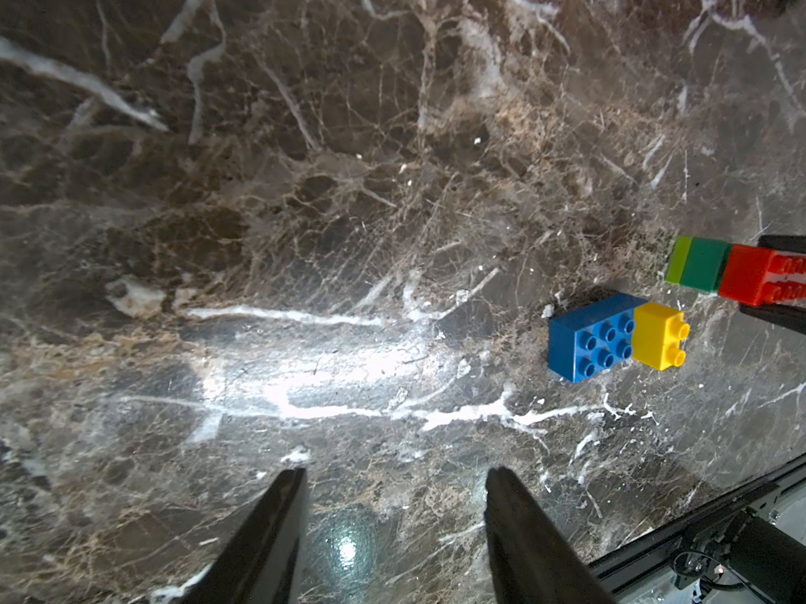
Operator: The lime-green brick at (681,248) vs. the yellow brick at (663,328): which is closer to the gripper fingertips?
Robot: yellow brick
Operator: Judging by the photo, is the blue brick at (591,333) more to the left or more to the right than the red studded plastic brick at (760,275)?
Robot: left
Operator: do the fingertips undershoot the blue brick at (591,333) when the gripper goes 0.2 metres forward? Reply YES or NO.
Robot: NO.
